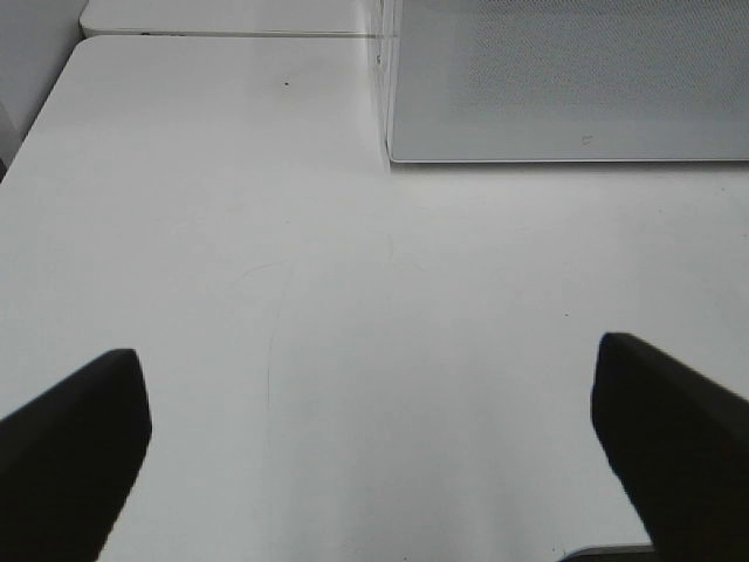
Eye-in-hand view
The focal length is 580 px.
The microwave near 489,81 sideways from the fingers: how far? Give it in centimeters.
It's 10.1 centimeters to the right.

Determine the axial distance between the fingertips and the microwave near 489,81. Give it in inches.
The microwave near 489,81 is 15.2 inches ahead.

